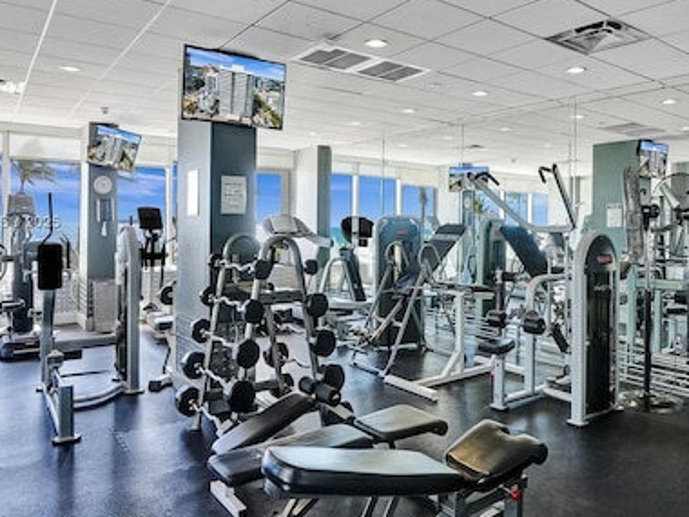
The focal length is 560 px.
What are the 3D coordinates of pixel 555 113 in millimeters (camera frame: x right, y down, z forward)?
(2723, -1870, 6837)

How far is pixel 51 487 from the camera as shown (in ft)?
11.4

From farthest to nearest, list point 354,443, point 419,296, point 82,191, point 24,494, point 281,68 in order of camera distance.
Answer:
point 82,191
point 419,296
point 281,68
point 24,494
point 354,443

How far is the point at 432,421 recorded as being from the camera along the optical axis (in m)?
2.52

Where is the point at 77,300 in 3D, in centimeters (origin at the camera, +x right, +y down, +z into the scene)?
(-387, 58, 883)

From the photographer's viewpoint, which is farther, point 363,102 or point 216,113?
point 363,102

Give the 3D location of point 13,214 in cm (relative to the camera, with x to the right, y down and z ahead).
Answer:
(-401, -57, 740)

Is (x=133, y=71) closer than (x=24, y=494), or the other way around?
(x=24, y=494)

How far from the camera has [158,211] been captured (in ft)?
21.6

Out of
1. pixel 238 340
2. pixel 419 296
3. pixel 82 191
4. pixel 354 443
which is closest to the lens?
pixel 354 443

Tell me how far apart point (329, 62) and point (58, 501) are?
3.83 meters

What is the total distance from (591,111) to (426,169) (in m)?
5.85

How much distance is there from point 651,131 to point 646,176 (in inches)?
26.6

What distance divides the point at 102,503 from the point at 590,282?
3496 mm

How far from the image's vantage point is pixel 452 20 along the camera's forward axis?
3863mm

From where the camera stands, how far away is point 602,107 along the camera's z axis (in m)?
6.42

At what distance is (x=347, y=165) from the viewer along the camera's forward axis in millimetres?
11334

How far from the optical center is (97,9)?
3.99 m

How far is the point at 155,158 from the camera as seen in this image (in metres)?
9.98

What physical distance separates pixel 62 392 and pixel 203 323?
1008 mm

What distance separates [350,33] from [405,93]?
1981 mm

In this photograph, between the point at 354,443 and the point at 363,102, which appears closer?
the point at 354,443

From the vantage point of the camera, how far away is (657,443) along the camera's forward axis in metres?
3.78
